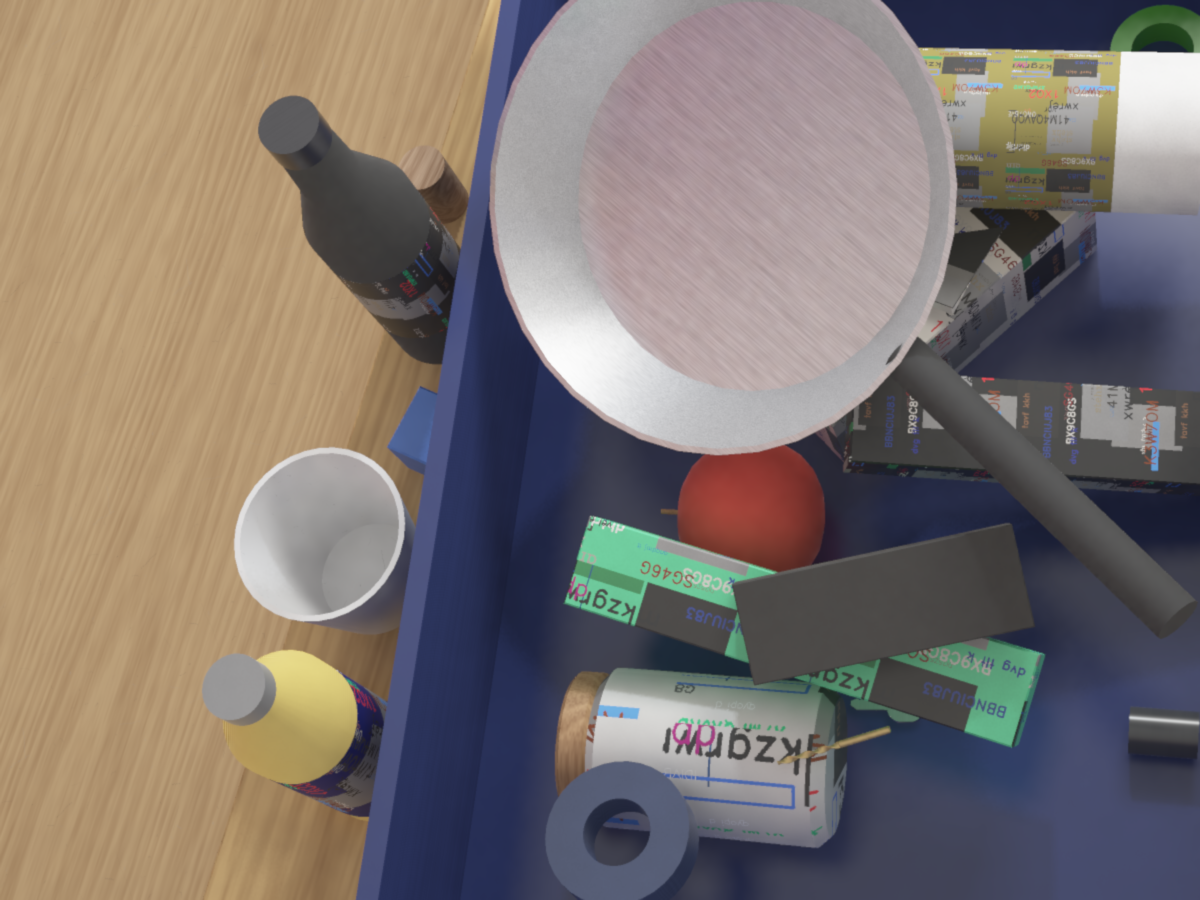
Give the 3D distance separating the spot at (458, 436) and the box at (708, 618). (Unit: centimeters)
About 15.5cm, straight-line.
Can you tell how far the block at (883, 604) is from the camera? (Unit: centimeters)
I'd estimate 93.1cm.
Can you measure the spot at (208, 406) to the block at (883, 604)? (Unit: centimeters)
Somewhere around 142.4cm.
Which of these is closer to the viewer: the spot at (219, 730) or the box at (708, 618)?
The box at (708, 618) is closest.
